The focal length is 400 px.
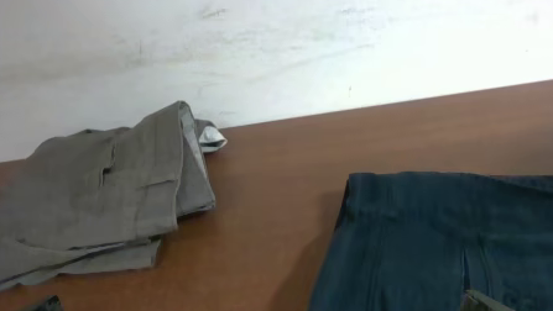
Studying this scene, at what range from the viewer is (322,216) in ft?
1.318

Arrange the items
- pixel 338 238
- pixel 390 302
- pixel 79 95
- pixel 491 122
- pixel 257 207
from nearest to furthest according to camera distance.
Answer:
pixel 390 302 < pixel 338 238 < pixel 257 207 < pixel 491 122 < pixel 79 95

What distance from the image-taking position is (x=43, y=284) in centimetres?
36.0

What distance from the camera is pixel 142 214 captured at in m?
0.360

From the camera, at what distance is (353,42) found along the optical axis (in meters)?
0.587

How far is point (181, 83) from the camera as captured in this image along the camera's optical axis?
596mm

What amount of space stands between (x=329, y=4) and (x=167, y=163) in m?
0.314

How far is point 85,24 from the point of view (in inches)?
21.62

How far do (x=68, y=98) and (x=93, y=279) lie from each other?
0.340 metres

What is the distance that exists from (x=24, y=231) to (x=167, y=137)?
18.4 centimetres

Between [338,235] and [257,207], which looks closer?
[338,235]

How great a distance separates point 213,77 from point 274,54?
9.5 centimetres

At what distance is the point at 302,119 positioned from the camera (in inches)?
24.50

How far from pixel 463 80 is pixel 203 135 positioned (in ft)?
1.322

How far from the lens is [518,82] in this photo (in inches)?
25.01

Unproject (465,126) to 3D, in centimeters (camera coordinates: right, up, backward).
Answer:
(24.7, 3.8, -53.3)

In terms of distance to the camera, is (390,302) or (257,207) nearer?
(390,302)

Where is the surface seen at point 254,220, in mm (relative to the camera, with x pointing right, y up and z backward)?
(-23, -67, -409)

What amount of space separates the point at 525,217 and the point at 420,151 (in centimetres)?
16.9

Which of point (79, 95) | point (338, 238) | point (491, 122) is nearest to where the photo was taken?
point (338, 238)

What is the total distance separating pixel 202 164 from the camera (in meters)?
0.443

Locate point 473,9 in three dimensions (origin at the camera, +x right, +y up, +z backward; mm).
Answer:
(277, 206, -580)

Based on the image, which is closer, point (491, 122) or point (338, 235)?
point (338, 235)
